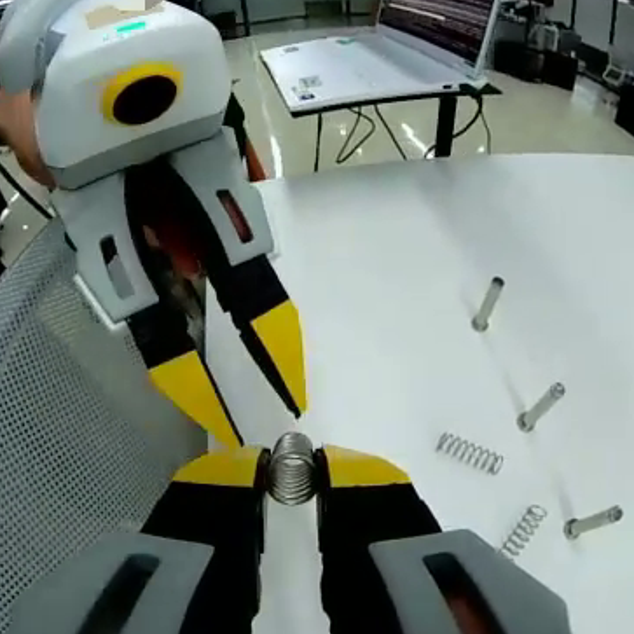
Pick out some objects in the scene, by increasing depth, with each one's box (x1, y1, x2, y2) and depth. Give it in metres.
1. metal bolt: [517, 382, 566, 433]; 0.228 m
2. metal bolt: [472, 276, 505, 332]; 0.264 m
3. white desk: [260, 31, 501, 173]; 0.429 m

